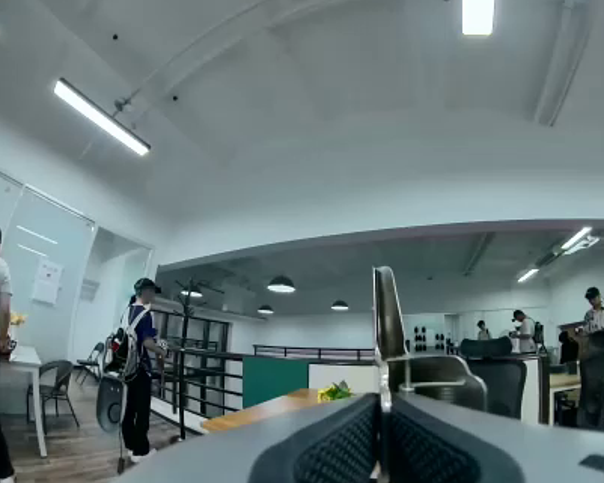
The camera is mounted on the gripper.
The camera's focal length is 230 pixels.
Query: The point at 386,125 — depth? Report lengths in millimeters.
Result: 2475 mm
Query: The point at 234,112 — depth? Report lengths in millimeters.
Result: 2932 mm
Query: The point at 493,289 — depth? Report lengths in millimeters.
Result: 4306 mm
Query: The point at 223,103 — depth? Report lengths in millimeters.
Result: 2817 mm
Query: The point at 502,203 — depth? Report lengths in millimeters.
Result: 1462 mm
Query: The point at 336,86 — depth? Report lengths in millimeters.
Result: 2444 mm
